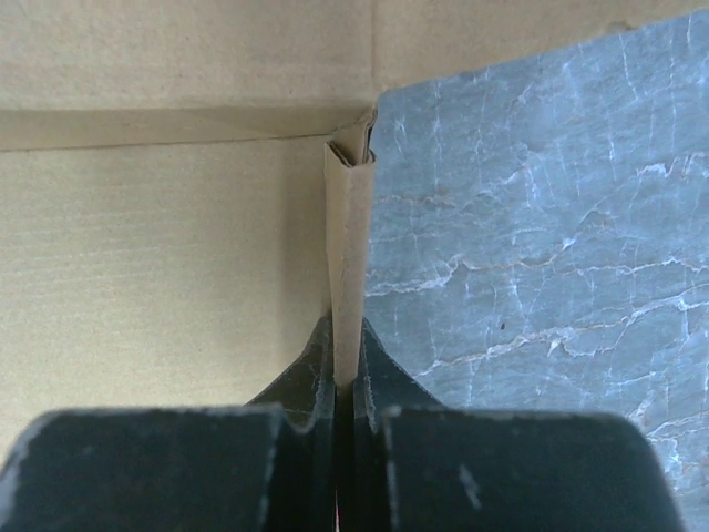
Seen from the camera, the surface at 478,354 lies at a depth of 17.5 centimetres.
The z-distance from the camera to the surface at 638,320 is 19.0 centimetres.
From the camera's viewpoint, the closer of the surface at 41,55 and the surface at 397,283 is the surface at 41,55.
Weighing the surface at 345,389 against the surface at 687,88 for camera distance, the nearer is the surface at 345,389.
Relative to the camera, the surface at 530,389 sits at a depth of 18.9 centimetres.
